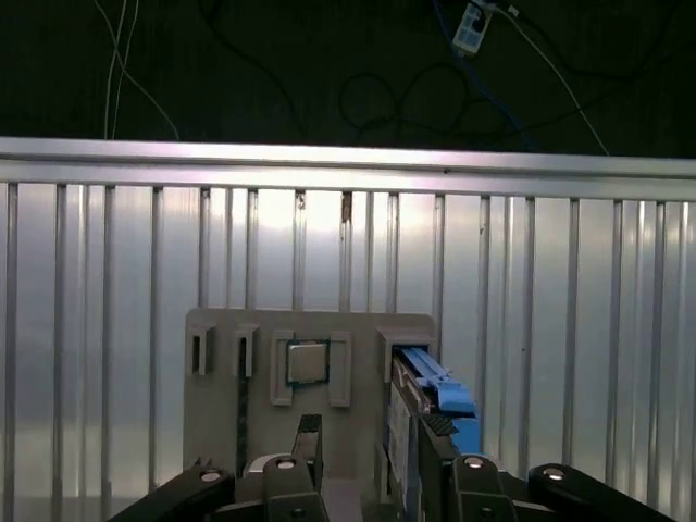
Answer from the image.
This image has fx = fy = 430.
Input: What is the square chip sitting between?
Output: The square chip sits between two raised grey brackets on the grey plate.
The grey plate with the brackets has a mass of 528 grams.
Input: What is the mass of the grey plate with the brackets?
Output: The grey plate has a mass of 528 grams.
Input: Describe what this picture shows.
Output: Black gripper fingers reach toward a grey plate holding a few parts, in front of a ridged silvery panel with loose cables on a dark surface beyond it.
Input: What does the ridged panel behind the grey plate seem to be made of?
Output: Shiny metal, likely aluminium
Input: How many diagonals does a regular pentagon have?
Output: A regular pentagon has five diagonals.
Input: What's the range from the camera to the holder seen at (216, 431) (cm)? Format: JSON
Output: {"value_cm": 35.8}
